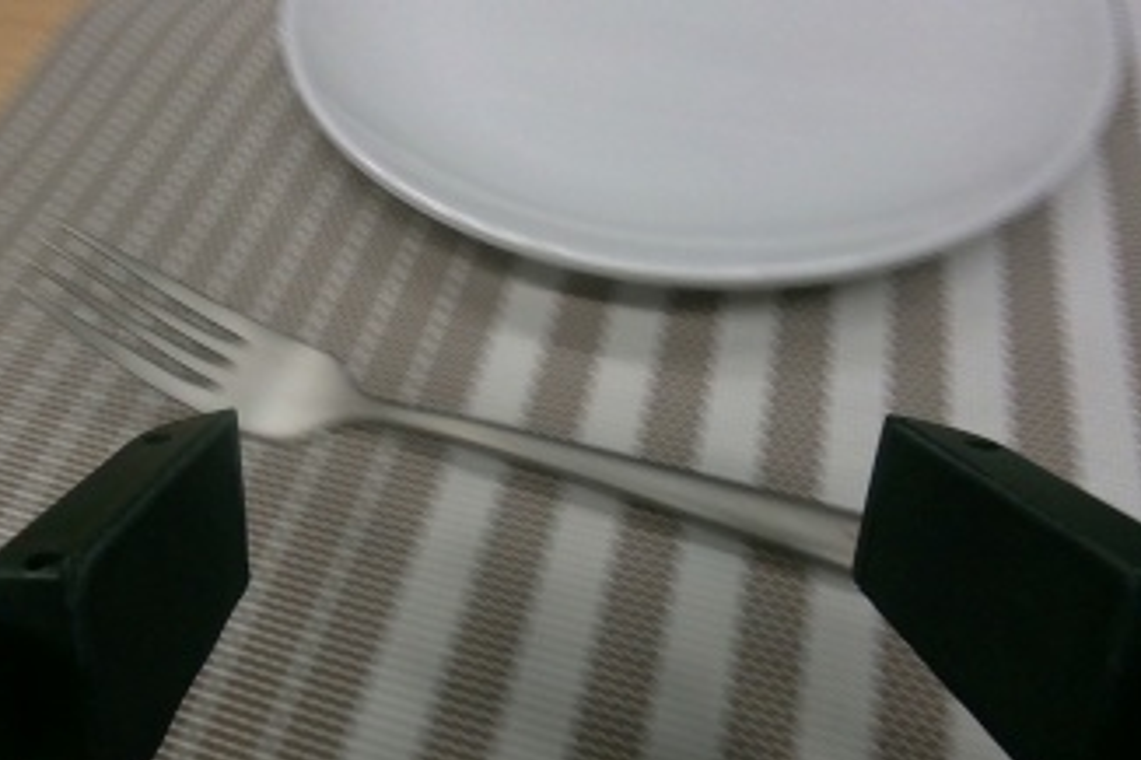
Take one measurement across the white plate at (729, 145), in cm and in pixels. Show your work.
True size: about 15.7 cm
Opposite edges: (334, 143), (1093, 143)
Size in pixels = 1093 - 334 = 759 px
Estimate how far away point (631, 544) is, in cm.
13.6
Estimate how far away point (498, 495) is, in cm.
14.2
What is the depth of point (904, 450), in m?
0.086
